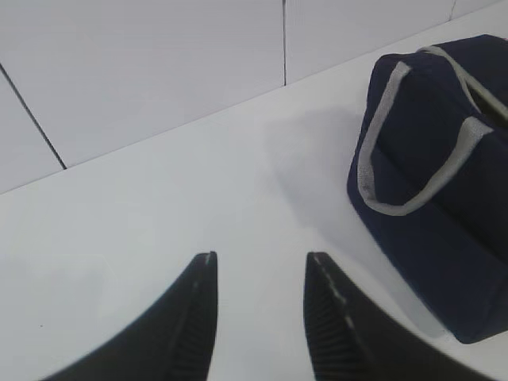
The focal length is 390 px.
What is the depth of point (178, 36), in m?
0.546
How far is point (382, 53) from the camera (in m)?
0.749
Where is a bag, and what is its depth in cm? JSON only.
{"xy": [427, 182], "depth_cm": 34.9}
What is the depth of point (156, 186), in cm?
57.2
